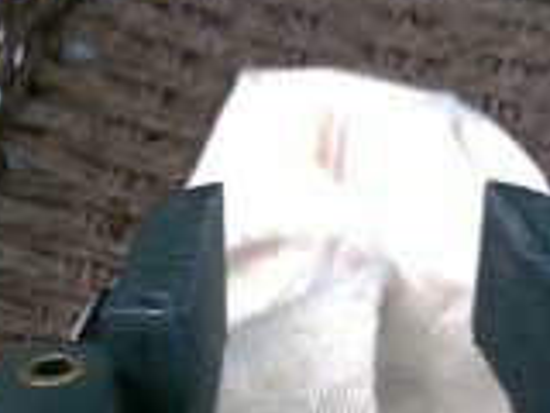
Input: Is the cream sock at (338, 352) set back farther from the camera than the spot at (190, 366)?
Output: yes
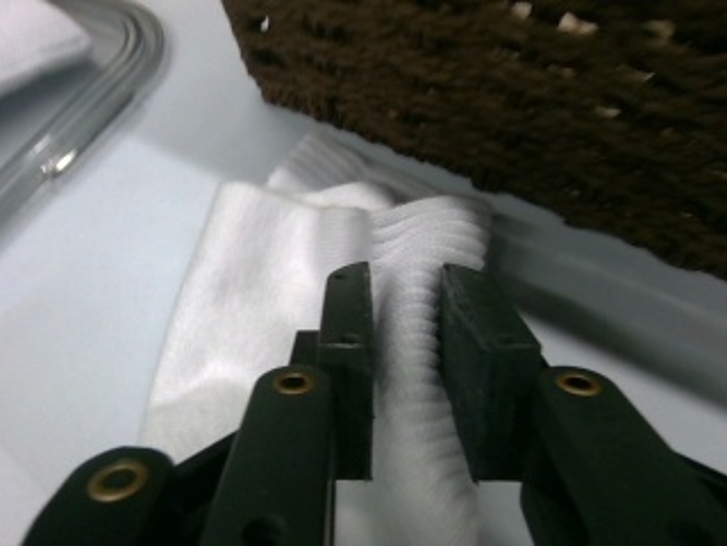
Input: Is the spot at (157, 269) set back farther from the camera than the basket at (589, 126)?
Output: yes
